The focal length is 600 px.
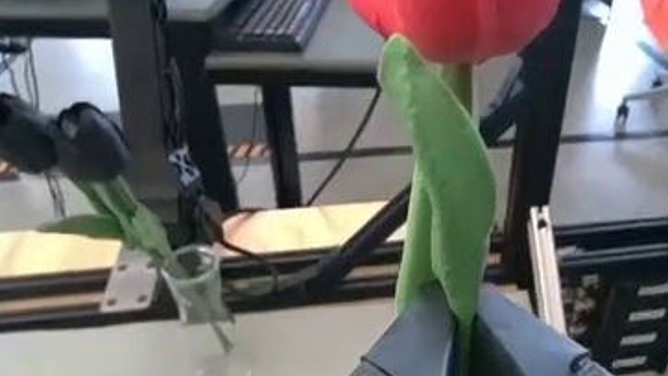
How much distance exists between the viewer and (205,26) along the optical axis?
1027mm

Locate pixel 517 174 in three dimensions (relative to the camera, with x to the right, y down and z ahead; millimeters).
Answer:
(181, -14, 575)

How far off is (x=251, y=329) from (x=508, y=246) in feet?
0.93

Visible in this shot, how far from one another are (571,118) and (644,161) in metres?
0.43

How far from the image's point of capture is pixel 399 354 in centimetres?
7.6

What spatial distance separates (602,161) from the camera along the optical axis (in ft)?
7.69

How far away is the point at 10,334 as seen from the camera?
63.2 cm

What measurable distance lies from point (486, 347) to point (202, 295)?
436mm

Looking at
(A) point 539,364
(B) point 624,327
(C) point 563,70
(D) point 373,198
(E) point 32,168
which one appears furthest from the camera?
(D) point 373,198

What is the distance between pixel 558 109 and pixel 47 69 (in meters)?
3.27

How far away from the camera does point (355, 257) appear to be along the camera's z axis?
62.5cm

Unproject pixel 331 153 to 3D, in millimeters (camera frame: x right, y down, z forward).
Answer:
(-4, -140, 2506)

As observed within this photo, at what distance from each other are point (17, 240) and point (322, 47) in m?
0.57

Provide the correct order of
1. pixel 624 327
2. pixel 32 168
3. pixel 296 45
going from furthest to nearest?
pixel 296 45 > pixel 624 327 > pixel 32 168

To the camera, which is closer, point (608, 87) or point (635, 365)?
point (635, 365)

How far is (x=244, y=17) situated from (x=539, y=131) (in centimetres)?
73.5

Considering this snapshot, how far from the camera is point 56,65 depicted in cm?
331.5

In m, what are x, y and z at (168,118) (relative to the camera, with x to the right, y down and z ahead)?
(-0.147, -0.062, 0.566)

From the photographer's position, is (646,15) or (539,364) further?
(646,15)

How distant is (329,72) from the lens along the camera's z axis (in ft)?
3.39

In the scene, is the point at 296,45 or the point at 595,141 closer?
the point at 296,45

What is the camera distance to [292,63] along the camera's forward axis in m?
1.04

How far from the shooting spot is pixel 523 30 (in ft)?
0.28
